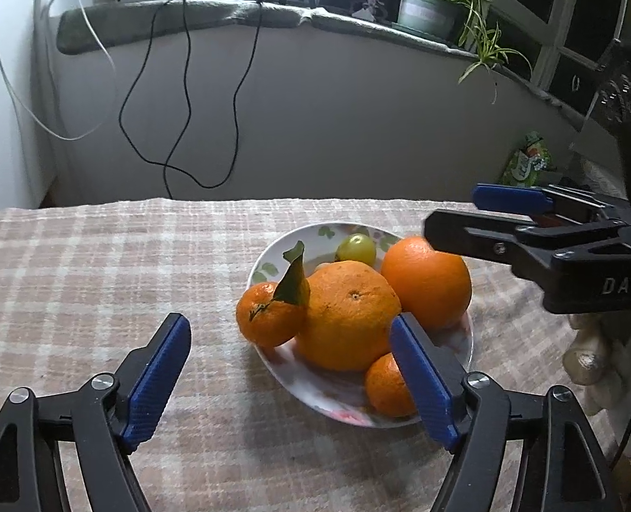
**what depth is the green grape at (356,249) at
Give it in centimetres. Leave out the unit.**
25.1

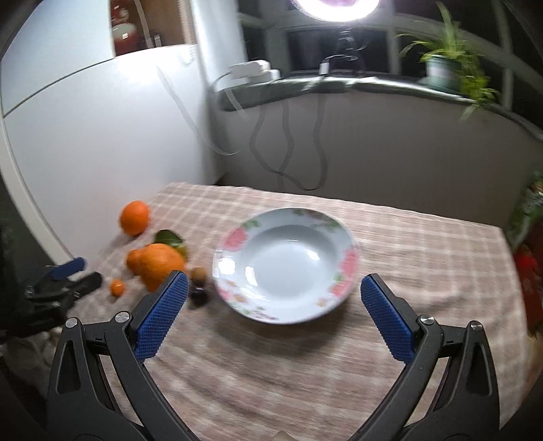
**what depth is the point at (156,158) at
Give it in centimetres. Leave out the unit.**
50.0

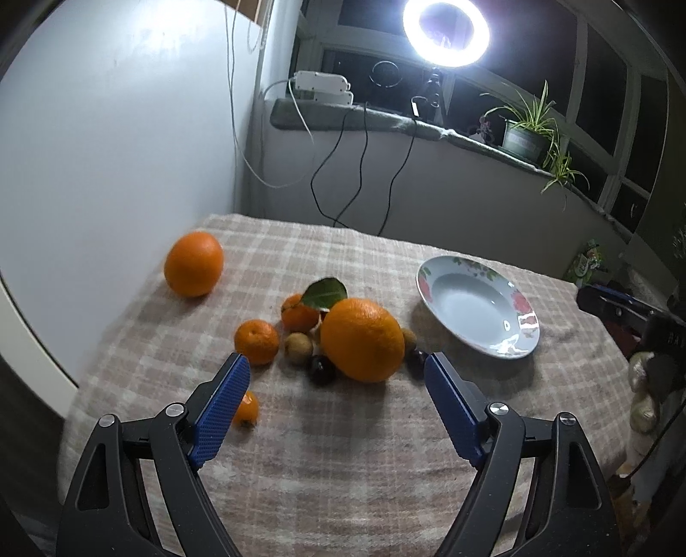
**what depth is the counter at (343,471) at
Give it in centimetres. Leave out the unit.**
15.2

